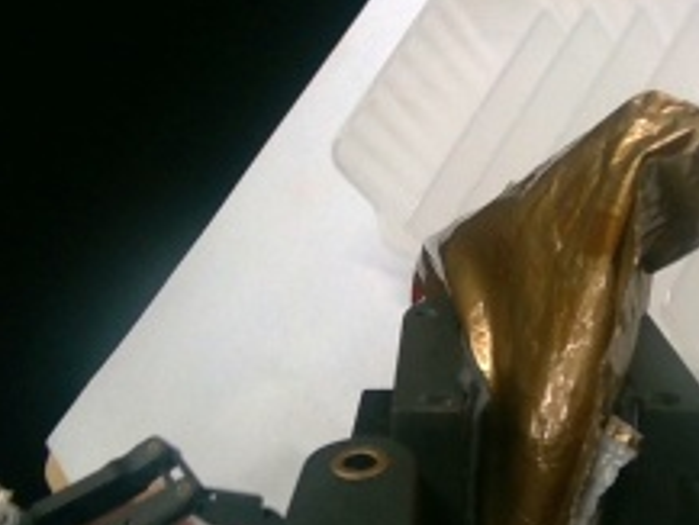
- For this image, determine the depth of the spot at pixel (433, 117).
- Somewhere near 0.339 m.
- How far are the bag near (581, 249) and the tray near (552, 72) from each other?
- About 0.249 m apart.
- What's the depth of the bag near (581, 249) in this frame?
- That's 0.079 m.
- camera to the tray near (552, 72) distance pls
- The tray near (552, 72) sits about 0.305 m away.
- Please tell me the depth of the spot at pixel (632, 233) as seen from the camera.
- Around 0.077 m.
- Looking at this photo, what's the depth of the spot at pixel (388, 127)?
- 0.331 m from the camera.
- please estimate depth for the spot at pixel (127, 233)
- The spot at pixel (127, 233) sits about 0.584 m away.
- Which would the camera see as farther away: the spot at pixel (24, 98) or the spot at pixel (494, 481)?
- The spot at pixel (24, 98) is farther.
